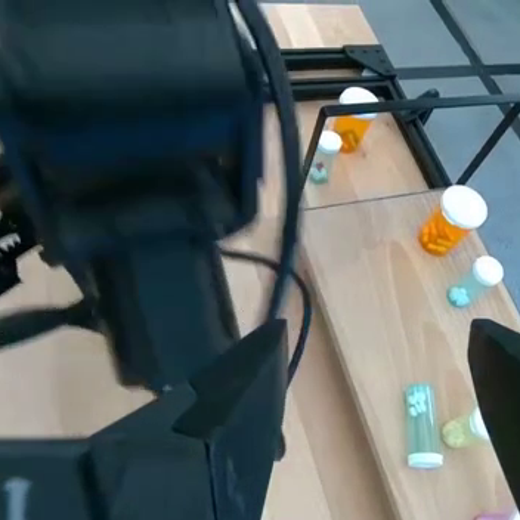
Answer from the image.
**Question:** how do i move the hand so it points straight at the yellowish bottle at pixel x=464, y=433, left/right and up/down
Answer in millimeters. Digits only. Count right and down as positive.
**Answer:** [+105, +226]

**Question:** What's the forward offset of the white cap at pixel x=464, y=207 from the fingertips along the tool axis, in millimeters? Digits only.
**Answer:** 341

**Question:** left/right distance from the fingertips to the white cap at pixel x=464, y=207
Answer in millimeters. Digits only. Positive means right.
**Answer:** +117

